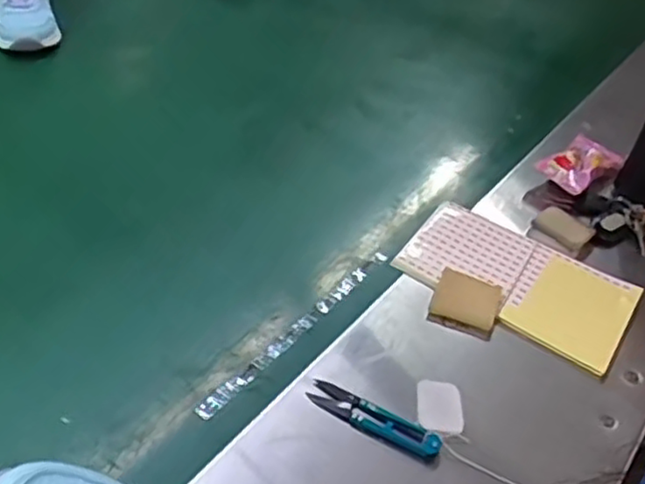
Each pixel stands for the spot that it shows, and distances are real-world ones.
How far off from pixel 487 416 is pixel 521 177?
0.34 m

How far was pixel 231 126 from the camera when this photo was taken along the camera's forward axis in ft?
2.77

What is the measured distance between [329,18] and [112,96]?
37.3 cm

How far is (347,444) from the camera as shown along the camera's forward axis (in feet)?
1.70

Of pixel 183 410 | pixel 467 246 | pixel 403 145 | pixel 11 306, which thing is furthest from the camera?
pixel 403 145

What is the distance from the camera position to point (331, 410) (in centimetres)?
53.1

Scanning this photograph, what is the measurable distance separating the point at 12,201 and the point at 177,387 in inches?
11.68

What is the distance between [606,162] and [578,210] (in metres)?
0.09

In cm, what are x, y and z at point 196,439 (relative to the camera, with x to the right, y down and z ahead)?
(-9.7, 15.2, 52.7)

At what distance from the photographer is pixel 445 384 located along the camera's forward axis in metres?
0.56

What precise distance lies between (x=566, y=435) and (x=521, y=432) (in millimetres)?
37

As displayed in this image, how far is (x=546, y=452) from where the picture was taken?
525 millimetres

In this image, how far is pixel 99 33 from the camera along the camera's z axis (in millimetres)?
939

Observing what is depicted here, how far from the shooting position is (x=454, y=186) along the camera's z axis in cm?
81.3

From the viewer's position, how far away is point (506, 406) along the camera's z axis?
1.811 ft

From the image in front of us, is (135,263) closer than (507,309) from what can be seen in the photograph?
No

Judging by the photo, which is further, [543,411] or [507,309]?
[507,309]

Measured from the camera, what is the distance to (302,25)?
1026 mm

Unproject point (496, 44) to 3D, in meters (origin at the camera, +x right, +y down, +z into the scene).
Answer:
(0.290, -0.329, 1.147)

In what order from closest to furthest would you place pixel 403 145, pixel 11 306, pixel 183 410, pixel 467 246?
pixel 183 410
pixel 11 306
pixel 467 246
pixel 403 145

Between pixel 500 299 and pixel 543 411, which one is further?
pixel 500 299

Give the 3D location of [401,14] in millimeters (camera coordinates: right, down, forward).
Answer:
(127, -367, 1112)

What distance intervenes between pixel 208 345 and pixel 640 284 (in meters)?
0.41
